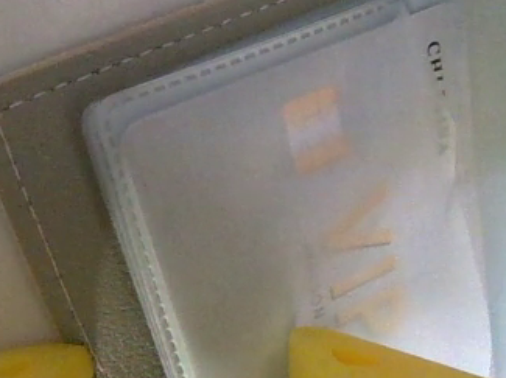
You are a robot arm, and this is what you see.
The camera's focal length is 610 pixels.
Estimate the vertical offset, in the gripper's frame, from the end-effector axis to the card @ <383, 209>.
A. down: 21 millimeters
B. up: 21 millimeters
B
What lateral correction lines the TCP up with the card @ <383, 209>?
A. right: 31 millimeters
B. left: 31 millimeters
A
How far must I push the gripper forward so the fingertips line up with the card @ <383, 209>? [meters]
0.009 meters
